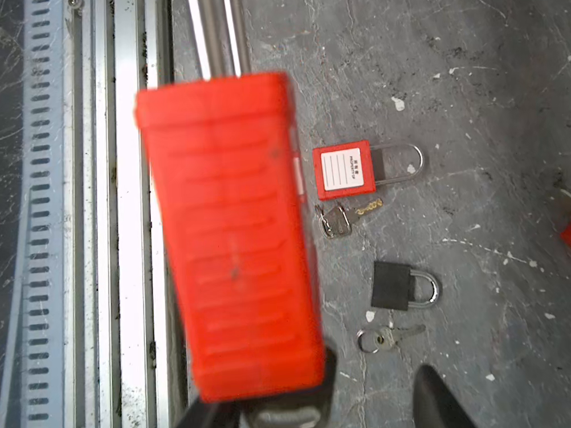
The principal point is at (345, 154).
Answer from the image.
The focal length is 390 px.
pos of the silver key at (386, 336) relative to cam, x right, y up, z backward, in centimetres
(4.6, -12.5, -29.5)

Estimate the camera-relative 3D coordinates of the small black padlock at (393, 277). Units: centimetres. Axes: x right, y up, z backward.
(5.1, -8.2, -29.2)

